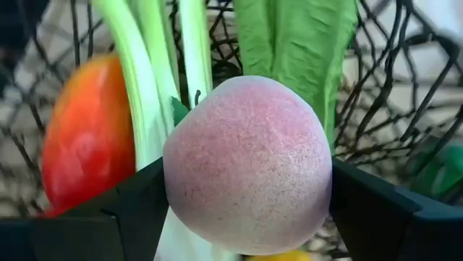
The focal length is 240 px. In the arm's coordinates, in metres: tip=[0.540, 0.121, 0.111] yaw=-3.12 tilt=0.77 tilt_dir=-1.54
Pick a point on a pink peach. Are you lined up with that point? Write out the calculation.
Pink peach: pixel (248, 164)
Spot straight below the gripper: (254, 171)
Gap right in the image ≈ -0.004 m
Gap up in the image ≈ -0.006 m, after correcting for the viewing angle (in raw pixels, the point is above the landing spot)
Image right, in the arm's axes = (cos(yaw), sin(yaw)) = (cos(-3.12), sin(-3.12)) = (-1.000, -0.022)
Image up, in the arm's axes = (-sin(yaw), cos(yaw)) = (0.022, -1.000)
Move = gap right × image right + gap up × image up = -0.004 × (-1.000, -0.022) + (-0.006) × (0.022, -1.000) = (0.004, 0.006) m
Goal = tip + move = (0.540, 0.121) + (0.004, 0.006) = (0.544, 0.127) m
Distance to move = √(0.004² + 0.006²) = 0.007 m
Lined up (within 0.02 m)? 0.007 < 0.02, so yes
